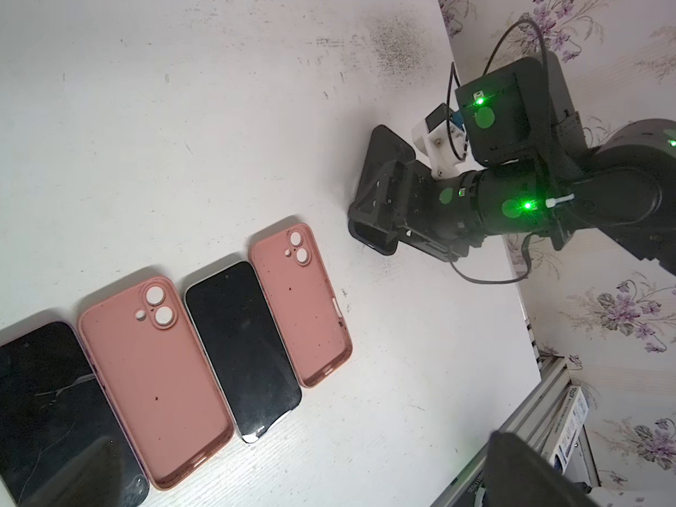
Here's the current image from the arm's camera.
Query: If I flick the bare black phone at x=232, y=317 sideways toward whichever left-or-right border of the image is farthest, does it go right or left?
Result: right
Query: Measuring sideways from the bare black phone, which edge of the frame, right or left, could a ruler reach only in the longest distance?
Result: right
